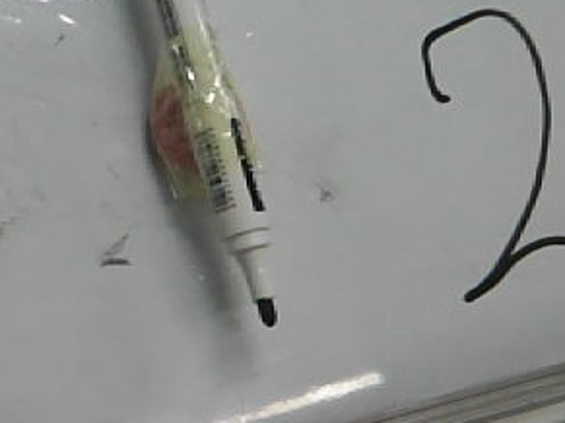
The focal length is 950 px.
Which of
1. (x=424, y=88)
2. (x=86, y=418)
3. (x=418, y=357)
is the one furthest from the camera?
(x=424, y=88)

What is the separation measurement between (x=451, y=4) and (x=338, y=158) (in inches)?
2.71

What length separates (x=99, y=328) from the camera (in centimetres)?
26.4

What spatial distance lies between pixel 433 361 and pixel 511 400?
2.6 cm

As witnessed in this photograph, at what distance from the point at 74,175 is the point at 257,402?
0.084 metres

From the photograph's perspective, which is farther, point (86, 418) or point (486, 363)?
point (486, 363)

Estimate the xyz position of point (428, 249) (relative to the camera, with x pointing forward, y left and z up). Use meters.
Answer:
(0.298, -0.044, -0.012)

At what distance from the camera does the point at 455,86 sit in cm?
31.5

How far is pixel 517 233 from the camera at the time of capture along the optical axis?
0.308m

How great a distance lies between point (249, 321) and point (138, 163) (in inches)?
2.22

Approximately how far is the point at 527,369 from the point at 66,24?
0.570ft

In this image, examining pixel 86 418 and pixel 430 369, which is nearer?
pixel 86 418

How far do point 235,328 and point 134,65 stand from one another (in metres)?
0.085

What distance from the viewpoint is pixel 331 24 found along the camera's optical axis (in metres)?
0.308

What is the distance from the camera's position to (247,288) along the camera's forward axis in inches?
10.94

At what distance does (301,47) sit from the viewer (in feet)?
0.994

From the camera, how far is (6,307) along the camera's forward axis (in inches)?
10.16

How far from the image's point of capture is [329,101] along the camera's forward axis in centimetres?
30.1

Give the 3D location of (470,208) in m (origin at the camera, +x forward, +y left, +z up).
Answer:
(0.306, -0.059, 0.001)

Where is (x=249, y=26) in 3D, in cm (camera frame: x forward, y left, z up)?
(29.9, 1.0, 5.8)

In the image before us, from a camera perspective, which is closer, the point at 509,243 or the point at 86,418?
the point at 86,418

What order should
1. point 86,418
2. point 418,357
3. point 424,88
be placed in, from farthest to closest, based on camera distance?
point 424,88 → point 418,357 → point 86,418

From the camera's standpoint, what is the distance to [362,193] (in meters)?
0.297
